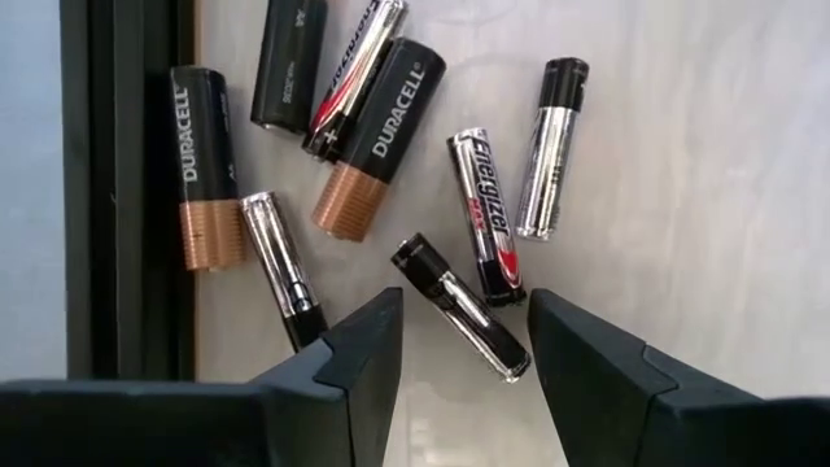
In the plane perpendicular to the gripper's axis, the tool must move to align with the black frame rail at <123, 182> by 8.0 cm left and 3.4 cm up.
